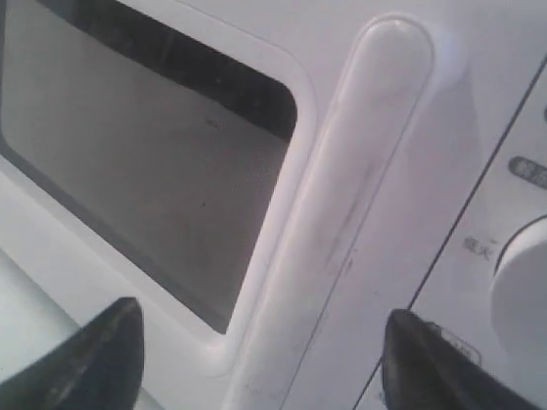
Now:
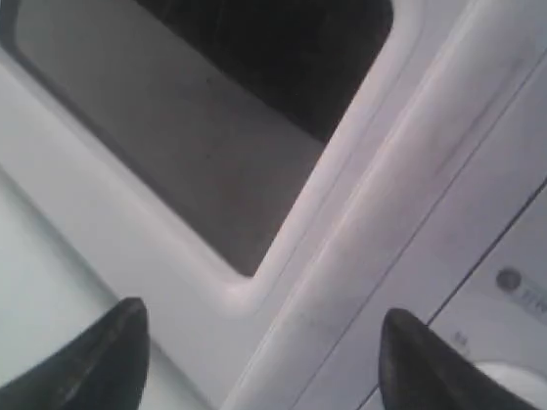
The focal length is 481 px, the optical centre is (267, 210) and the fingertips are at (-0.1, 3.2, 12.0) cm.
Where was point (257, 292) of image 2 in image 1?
[228, 351]
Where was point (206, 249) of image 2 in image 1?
[183, 306]
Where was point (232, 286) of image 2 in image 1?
[207, 344]
